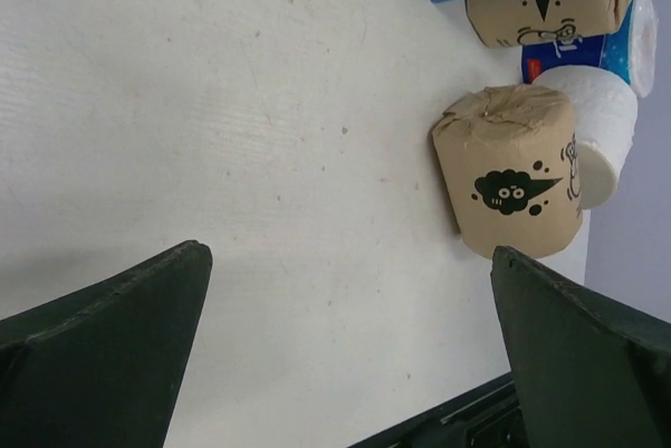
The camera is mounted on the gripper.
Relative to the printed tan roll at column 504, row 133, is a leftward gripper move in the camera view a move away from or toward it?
away from

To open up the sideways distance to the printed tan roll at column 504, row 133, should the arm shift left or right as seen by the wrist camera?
left

